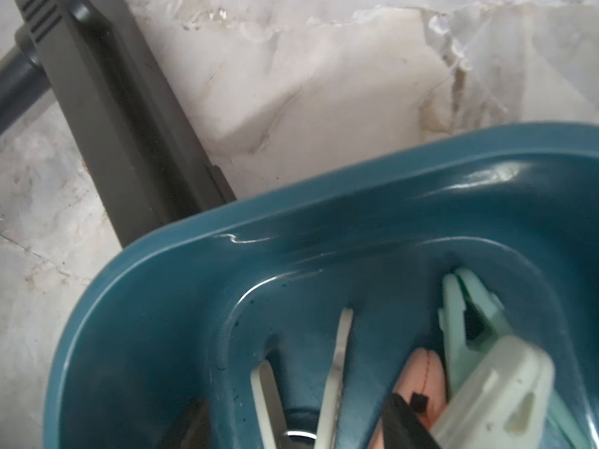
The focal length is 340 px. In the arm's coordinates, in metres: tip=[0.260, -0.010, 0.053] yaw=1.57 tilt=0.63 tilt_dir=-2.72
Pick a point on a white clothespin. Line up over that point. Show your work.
White clothespin: at (485, 432)
Spot straight below the gripper: (323, 376)
Error right in the image ~ 0.050 m
Error up in the image ~ -0.004 m
Image right, in the arm's axes = (cos(yaw), sin(yaw)) = (cos(1.57), sin(1.57)) = (0.001, 1.000)
Image up, in the arm's axes = (-sin(yaw), cos(yaw)) = (-1.000, 0.001)
Move = error right * image right + error up * image up = 0.050 * (0.001, 1.000) + (-0.004) * (-1.000, 0.001) = (0.004, 0.050) m
Target = tip + move = (0.260, -0.010) + (0.004, 0.050) = (0.264, 0.040) m
Length of the move = sqrt(0.004**2 + 0.050**2) = 0.050 m
Already lined up (within 0.02 m)? 0.050 >= 0.02, so no
